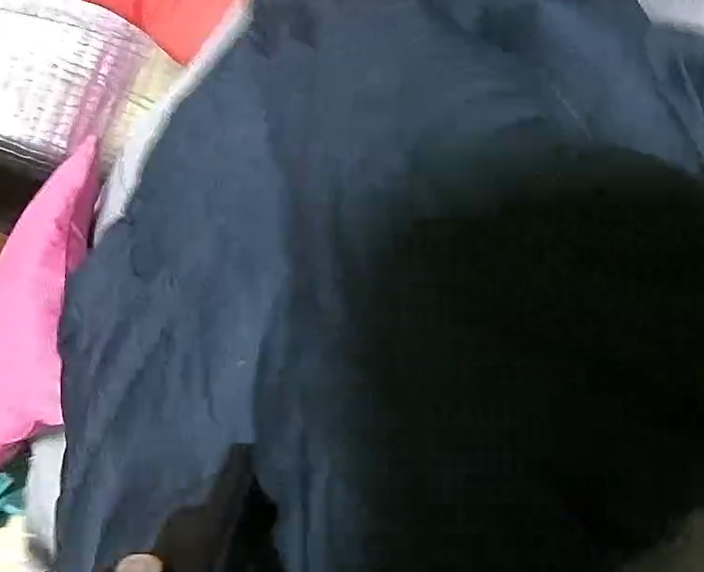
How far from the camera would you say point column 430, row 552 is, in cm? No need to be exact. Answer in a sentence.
The depth of point column 430, row 552 is 8cm.
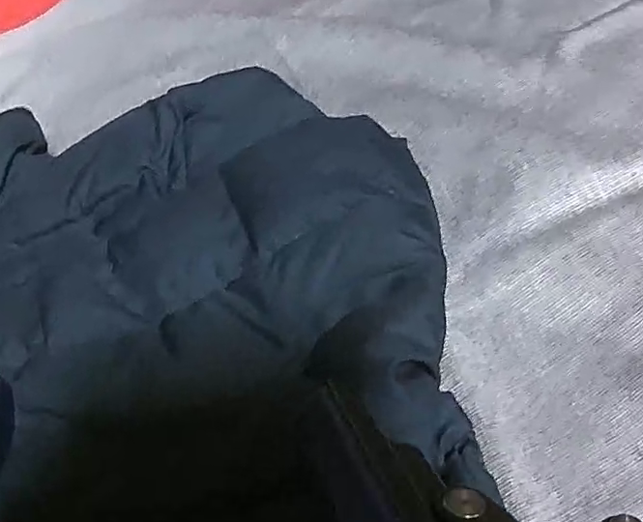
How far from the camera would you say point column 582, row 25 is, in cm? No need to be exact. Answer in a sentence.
The depth of point column 582, row 25 is 28cm.
